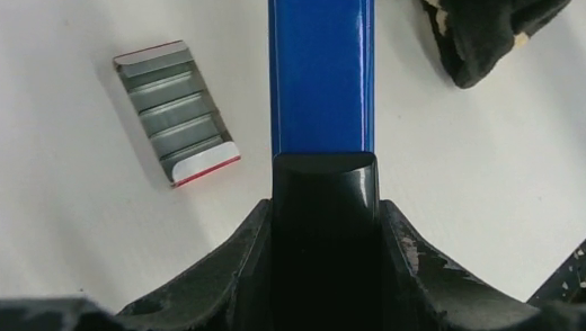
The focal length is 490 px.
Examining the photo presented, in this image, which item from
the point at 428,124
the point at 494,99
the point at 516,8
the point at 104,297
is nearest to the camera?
the point at 104,297

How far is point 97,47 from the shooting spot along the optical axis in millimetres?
257

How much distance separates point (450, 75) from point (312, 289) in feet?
0.937

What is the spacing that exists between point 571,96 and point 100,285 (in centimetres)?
41.0

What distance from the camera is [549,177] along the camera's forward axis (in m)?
0.383

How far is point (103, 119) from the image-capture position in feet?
0.821

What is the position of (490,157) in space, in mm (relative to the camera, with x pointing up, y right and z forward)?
(6, 152, 360)

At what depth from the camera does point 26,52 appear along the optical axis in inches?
9.56

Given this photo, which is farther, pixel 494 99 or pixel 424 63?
pixel 494 99

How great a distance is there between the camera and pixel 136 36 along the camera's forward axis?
0.267m

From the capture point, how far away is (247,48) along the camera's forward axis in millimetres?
294

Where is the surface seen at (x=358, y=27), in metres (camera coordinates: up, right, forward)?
(0.033, 0.016, 0.116)

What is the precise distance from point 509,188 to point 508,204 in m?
0.013

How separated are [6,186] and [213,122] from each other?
99 millimetres

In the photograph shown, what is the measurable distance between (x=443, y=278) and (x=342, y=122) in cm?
4.8

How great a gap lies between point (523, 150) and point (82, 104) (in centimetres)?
31.7

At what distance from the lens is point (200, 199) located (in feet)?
0.857

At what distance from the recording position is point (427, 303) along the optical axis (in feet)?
0.234

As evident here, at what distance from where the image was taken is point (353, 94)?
0.118 metres

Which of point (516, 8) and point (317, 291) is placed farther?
point (516, 8)

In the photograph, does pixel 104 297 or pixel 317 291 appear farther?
pixel 104 297

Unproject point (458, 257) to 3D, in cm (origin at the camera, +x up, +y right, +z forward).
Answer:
(-6.3, 11.3, 32.5)

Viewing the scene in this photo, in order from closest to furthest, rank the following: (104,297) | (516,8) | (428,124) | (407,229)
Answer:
(407,229) → (104,297) → (516,8) → (428,124)
